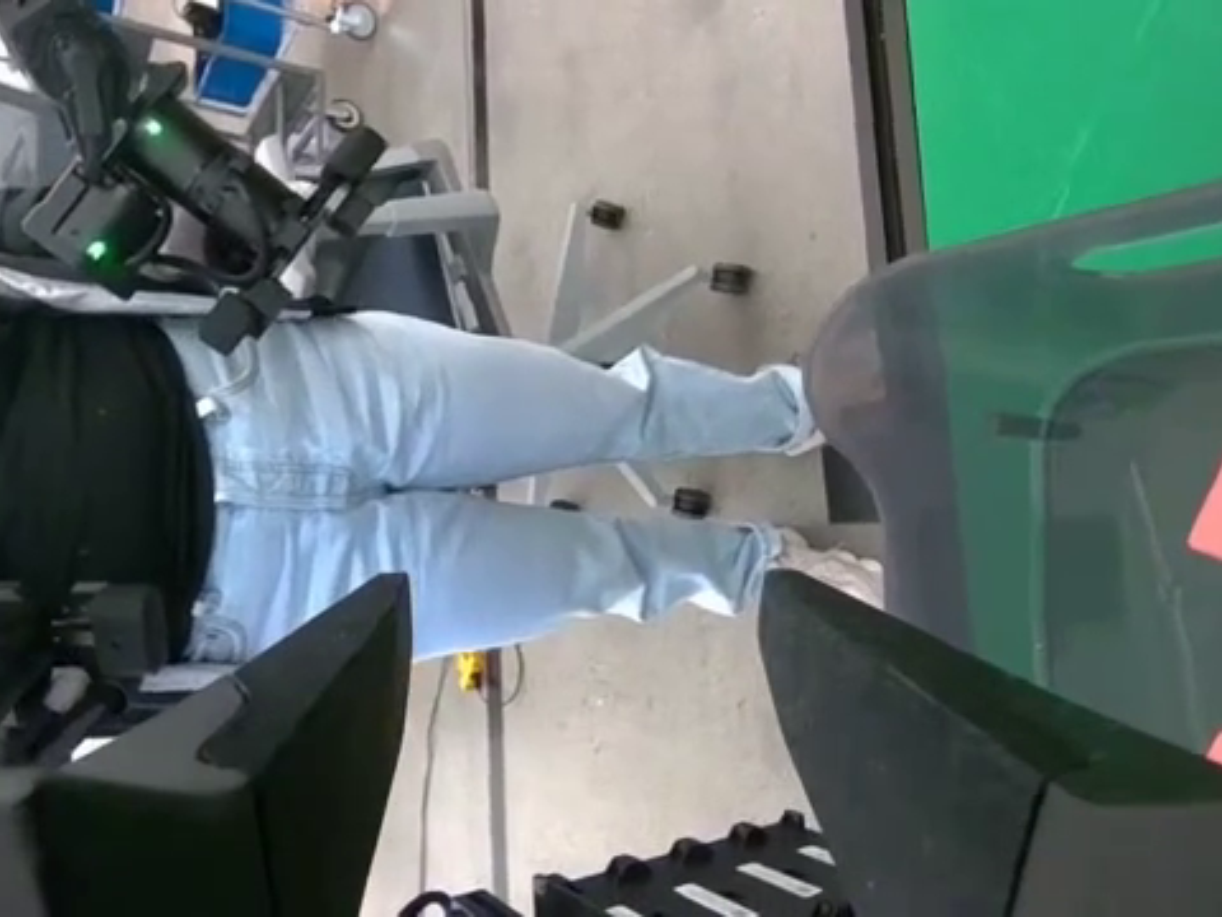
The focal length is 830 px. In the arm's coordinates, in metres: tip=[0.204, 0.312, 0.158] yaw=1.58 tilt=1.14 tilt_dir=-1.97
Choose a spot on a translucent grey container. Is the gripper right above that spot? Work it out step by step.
Translucent grey container: pixel (1111, 436)
Going straight down, the gripper lands at: (1171, 555)
Offset right in the picture ~ -0.012 m
Offset up in the picture ~ 0.026 m
Picture right, in the arm's axes = (cos(yaw), sin(yaw)) = (cos(1.58), sin(1.58)) = (-0.009, 1.000)
Picture up, in the arm's axes = (-sin(yaw), cos(yaw)) = (-1.000, -0.009)
Move = offset right * picture right + offset up * picture up = -0.012 * (-0.009, 1.000) + 0.026 * (-1.000, -0.009) = (-0.026, -0.012) m
New position = tip + move = (0.204, 0.312) + (-0.026, -0.012) = (0.178, 0.300) m
Distance to move = sqrt((-0.026)**2 + (-0.012)**2) = 0.029 m
Lined up (within 0.02 m)? 0.029 >= 0.02, so no
